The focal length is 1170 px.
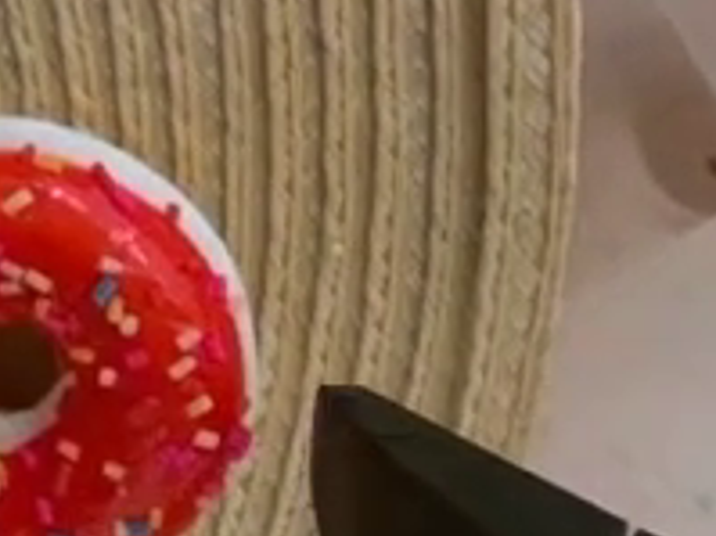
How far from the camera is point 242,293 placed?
0.393 feet

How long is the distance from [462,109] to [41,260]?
0.045m

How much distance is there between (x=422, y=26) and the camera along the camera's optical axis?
119 millimetres

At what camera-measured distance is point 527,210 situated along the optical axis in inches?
4.89

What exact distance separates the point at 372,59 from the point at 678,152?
31 millimetres

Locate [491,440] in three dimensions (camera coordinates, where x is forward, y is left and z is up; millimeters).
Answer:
(130, -13, -18)

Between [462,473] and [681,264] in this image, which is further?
[681,264]

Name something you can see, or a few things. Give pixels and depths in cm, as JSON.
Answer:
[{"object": "red donut", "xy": [1, 354], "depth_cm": 10.8}]

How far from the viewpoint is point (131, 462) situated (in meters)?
0.106

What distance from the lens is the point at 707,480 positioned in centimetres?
13.8

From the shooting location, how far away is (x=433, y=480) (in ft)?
0.289

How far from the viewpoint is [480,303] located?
0.413 feet

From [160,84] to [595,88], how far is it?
0.042 meters

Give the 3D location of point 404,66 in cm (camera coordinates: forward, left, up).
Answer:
(11.9, -0.4, 2.0)

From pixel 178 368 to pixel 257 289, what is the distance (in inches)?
0.79

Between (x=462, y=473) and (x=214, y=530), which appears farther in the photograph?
(x=214, y=530)

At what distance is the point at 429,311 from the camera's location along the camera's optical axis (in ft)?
0.412
